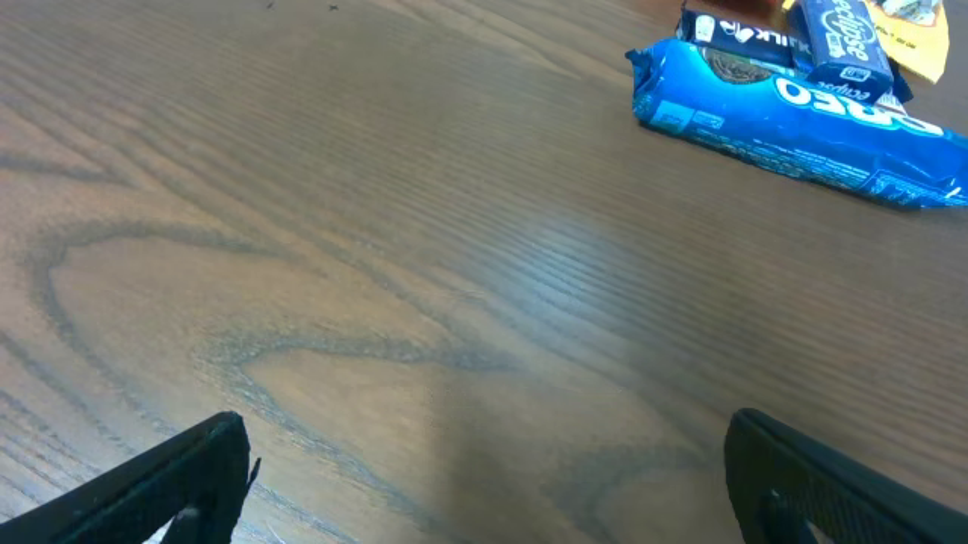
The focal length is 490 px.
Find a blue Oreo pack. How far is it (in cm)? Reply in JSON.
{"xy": [822, 138], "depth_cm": 23.7}
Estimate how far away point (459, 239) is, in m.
0.23
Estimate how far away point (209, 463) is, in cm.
8.2
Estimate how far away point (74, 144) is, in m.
0.23
